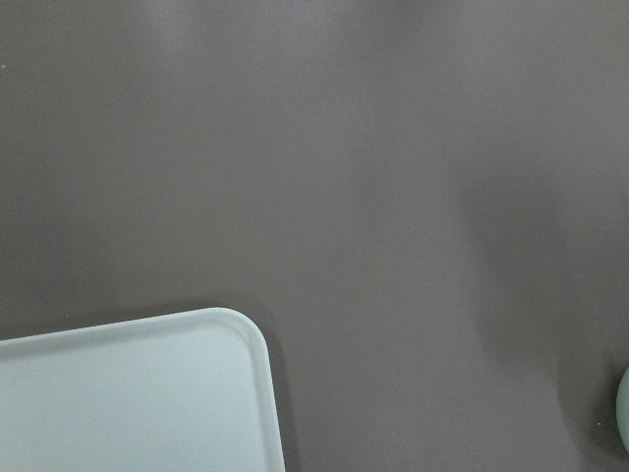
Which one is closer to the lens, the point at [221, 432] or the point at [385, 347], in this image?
The point at [221, 432].
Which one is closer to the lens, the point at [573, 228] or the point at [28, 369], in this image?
The point at [28, 369].
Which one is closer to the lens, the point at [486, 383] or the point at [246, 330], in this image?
The point at [246, 330].
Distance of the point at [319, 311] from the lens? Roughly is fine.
33cm.
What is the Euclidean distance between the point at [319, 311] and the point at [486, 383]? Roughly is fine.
15cm.
